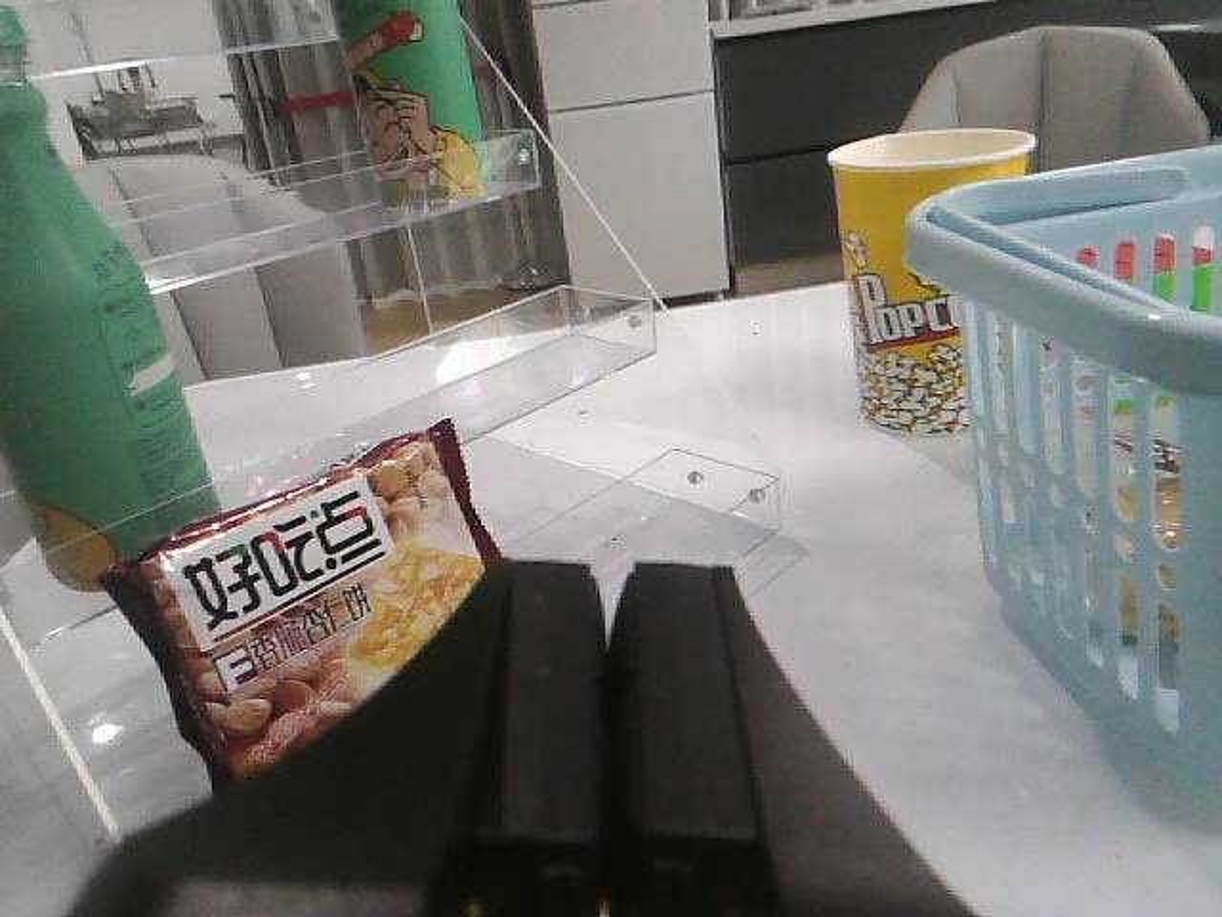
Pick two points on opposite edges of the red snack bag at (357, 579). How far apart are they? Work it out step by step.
True size ≈ 13.1 cm
Edge pixels: (164, 678), (478, 519)
Apparent size = √((478 − 164)² + (678 − 519)²) = 352 px
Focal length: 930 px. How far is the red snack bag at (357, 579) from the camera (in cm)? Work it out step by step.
Distance from the camera = focal length × true size / apparent size = 930 × 13.1 / 352 = 34.6 cm
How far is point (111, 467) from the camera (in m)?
0.343
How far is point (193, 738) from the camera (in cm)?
33.1
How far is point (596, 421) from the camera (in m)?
0.709
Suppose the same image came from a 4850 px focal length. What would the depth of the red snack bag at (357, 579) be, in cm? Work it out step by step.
Distance from the camera = focal length × true size / apparent size = 4850 × 13.1 / 352 = 180.5 cm
